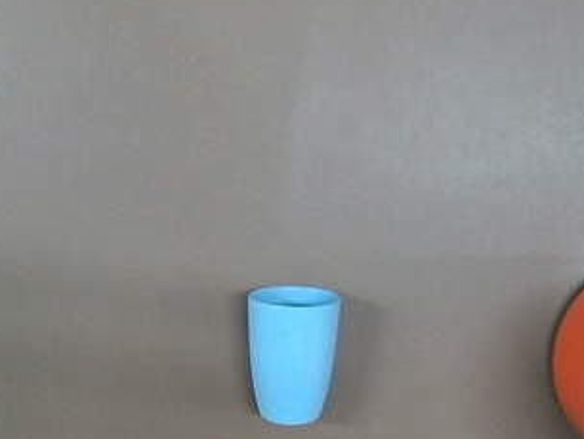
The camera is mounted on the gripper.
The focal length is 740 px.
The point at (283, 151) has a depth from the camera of 663 millimeters.
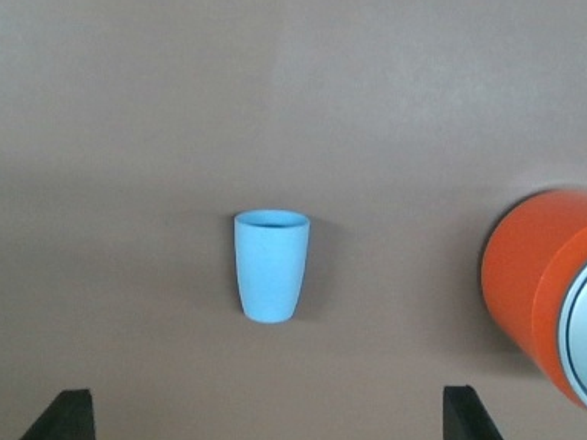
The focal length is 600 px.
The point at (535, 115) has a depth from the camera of 623 millimeters.
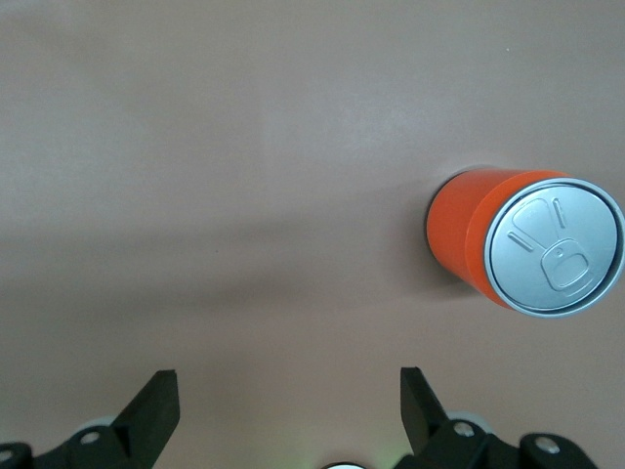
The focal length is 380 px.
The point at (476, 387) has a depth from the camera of 681 millimeters.
